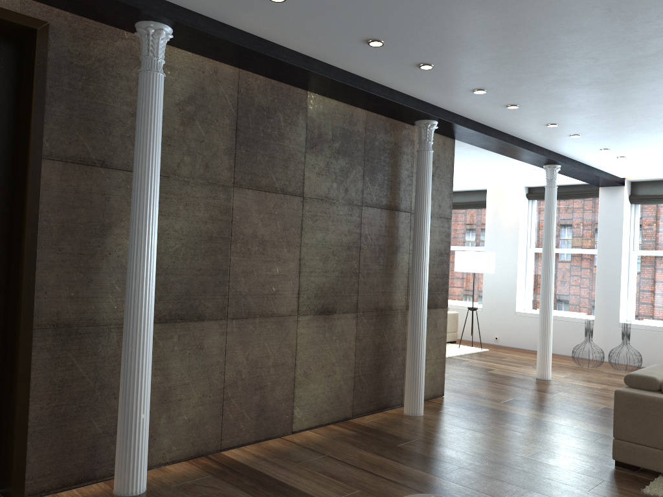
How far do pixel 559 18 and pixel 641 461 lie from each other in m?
3.22

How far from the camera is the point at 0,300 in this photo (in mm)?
3444

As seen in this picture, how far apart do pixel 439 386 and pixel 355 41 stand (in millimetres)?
3979

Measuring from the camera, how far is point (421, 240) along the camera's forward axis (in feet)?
18.5

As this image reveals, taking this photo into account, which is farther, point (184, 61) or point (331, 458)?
point (331, 458)

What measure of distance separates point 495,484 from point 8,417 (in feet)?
10.3

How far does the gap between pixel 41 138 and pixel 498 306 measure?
29.7 feet

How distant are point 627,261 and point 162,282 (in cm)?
821

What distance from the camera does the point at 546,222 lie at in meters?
7.78

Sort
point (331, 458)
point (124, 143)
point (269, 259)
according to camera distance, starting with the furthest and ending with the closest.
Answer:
1. point (269, 259)
2. point (331, 458)
3. point (124, 143)

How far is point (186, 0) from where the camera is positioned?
344 cm

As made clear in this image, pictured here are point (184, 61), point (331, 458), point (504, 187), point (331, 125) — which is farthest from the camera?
point (504, 187)

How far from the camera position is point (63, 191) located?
136 inches

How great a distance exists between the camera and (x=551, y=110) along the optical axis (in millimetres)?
5468

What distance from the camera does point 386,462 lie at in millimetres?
4272

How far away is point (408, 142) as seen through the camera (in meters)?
5.89

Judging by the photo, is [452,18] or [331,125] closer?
[452,18]

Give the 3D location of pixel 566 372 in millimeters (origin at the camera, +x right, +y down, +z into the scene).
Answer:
(3411, 1797, 8322)

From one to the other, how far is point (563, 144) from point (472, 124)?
1.64 m

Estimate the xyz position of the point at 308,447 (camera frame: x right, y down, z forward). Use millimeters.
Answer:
(-181, 1569, 4525)

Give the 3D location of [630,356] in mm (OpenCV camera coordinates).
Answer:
(4778, 1731, 9162)

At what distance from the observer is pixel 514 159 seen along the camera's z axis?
8041 mm

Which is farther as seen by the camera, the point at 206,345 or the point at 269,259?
the point at 269,259
